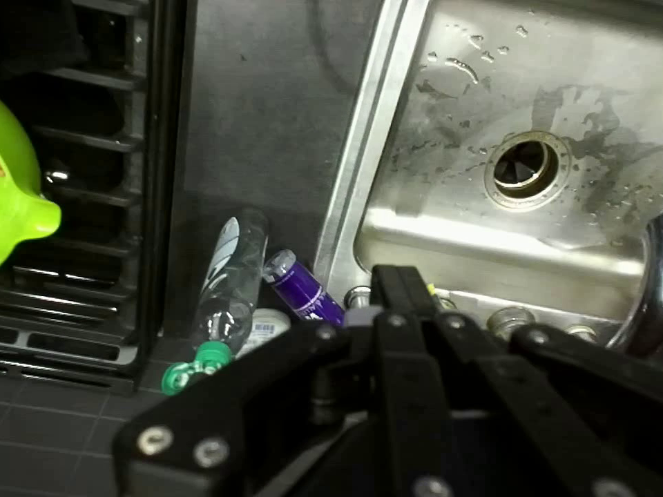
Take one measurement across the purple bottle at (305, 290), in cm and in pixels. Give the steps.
Actual span ≈ 4.4 cm
Edge pixels: (289, 305), (317, 281)
Span in the image = √((317 - 289)² + (305 - 281)²) = 37 px
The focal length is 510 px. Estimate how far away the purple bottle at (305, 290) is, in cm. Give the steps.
Depth = focal length × actual span / span in the image = 510 × 4.4 / 37 = 60.6 cm
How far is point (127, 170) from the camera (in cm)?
48.3
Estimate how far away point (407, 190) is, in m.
0.72
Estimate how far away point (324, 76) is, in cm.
51.5
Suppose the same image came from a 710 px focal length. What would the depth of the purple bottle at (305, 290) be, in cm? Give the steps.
Depth = focal length × actual span / span in the image = 710 × 4.4 / 37 = 84.4 cm
